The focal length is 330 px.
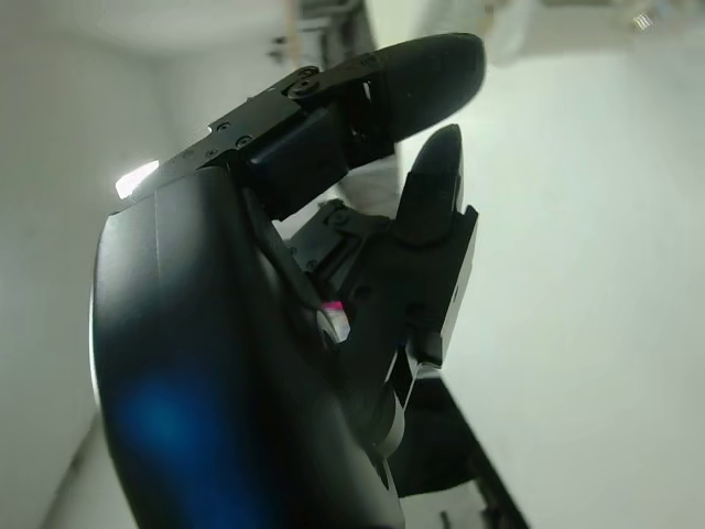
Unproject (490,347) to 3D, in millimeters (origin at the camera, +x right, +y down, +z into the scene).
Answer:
(220, 137, 488)

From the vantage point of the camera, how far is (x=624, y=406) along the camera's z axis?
0.906 feet

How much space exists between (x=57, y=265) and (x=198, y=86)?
8.065ft

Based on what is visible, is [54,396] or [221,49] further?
[221,49]

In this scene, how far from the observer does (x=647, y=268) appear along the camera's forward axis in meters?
0.234

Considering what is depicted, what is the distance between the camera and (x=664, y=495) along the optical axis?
0.249 m

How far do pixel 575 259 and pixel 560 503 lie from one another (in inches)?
12.48

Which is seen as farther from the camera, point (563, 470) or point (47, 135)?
point (47, 135)

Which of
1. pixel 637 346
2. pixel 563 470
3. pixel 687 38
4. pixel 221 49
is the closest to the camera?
pixel 687 38

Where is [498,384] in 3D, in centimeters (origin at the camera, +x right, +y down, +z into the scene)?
(23.1, 19.1, 48.7)

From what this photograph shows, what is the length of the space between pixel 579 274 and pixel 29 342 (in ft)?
11.360

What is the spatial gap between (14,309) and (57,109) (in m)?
1.666

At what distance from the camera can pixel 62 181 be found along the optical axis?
2.719m

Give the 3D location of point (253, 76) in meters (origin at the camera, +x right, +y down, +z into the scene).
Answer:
(-1.035, -2.067, 3.772)

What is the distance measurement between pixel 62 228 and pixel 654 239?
11.646 ft

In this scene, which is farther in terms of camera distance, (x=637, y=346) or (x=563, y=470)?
(x=563, y=470)

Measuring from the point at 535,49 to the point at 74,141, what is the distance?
370.6 centimetres

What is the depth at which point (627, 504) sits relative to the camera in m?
0.288

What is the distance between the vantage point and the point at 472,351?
55.4 cm

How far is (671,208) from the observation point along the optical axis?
0.210 meters

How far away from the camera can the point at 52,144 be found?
2.667 metres

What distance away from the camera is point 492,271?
43.9 cm

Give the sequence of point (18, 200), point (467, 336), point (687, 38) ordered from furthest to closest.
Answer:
point (18, 200) → point (467, 336) → point (687, 38)
